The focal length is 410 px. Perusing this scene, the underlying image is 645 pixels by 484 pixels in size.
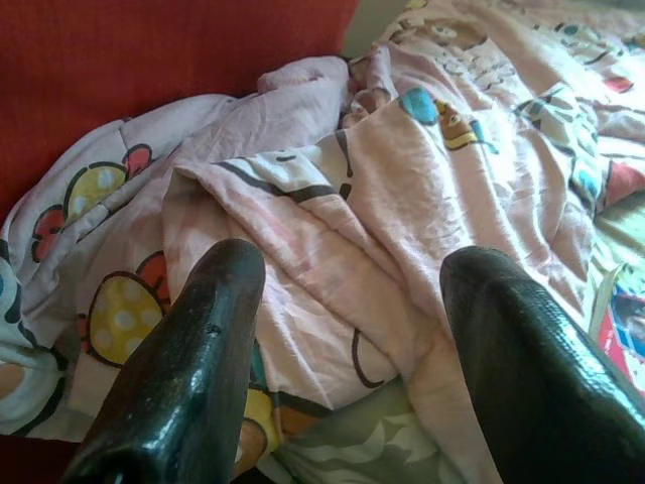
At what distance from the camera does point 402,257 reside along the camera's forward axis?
0.967 feet

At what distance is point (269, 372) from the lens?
0.868ft

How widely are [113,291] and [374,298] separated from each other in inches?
7.60

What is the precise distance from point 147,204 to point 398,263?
0.203 metres

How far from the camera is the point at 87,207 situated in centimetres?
32.9

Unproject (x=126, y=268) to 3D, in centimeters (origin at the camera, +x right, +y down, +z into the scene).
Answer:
(-14.7, 2.0, 30.5)

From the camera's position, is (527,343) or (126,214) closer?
(527,343)

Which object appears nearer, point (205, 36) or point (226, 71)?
point (205, 36)

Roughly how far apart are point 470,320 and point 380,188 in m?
0.253

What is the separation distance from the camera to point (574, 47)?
848 millimetres

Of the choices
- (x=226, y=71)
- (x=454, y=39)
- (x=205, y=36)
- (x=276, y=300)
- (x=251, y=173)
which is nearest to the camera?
(x=276, y=300)

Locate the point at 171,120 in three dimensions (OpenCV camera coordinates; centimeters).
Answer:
(-14.9, -12.1, 40.3)

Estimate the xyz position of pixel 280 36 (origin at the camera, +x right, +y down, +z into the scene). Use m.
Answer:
(-0.051, -0.256, 0.506)

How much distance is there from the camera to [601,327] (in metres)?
0.332

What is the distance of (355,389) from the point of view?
28.1 centimetres

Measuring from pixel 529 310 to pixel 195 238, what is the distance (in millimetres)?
266

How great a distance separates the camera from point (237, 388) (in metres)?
0.073

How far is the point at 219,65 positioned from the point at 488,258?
1.447 ft

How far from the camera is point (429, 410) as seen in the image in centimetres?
27.6

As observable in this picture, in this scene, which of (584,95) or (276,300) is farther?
(584,95)

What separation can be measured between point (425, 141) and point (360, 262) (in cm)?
12.4

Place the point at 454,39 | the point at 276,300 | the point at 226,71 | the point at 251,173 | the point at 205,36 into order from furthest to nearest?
1. the point at 454,39
2. the point at 226,71
3. the point at 205,36
4. the point at 251,173
5. the point at 276,300

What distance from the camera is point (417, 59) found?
0.685m
